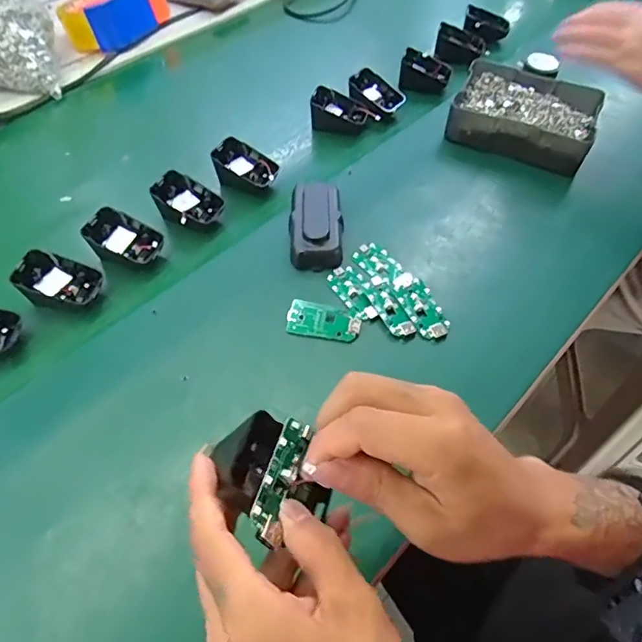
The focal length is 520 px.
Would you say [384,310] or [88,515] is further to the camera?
[384,310]

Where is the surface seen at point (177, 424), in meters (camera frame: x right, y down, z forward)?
(-0.114, 0.082, 0.410)

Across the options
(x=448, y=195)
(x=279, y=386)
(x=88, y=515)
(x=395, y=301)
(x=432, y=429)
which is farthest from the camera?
(x=448, y=195)

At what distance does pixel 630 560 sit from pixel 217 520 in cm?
22.8

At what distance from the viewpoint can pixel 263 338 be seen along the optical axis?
0.453 meters

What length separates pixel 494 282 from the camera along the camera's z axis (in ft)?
1.782

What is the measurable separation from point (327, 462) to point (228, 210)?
395 mm

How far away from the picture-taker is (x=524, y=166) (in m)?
0.609

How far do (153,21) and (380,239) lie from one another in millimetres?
562

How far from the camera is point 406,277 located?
0.489 m

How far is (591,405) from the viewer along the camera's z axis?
4.274 feet

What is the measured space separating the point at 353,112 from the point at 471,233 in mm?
225

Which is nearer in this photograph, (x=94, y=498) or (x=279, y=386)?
(x=94, y=498)

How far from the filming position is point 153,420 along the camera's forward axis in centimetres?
41.2

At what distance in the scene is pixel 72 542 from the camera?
35.2 cm

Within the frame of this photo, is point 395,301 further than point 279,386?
Yes

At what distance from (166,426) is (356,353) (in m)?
0.167

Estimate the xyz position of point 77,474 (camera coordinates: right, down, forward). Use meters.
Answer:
(-0.180, 0.113, 0.382)

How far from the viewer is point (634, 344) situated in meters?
1.225

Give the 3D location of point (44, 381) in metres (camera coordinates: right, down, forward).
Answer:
(-0.231, 0.051, 0.432)

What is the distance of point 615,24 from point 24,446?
2.180ft

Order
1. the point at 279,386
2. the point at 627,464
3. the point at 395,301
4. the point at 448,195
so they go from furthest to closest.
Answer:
the point at 627,464 → the point at 448,195 → the point at 395,301 → the point at 279,386

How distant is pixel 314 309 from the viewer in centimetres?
46.4
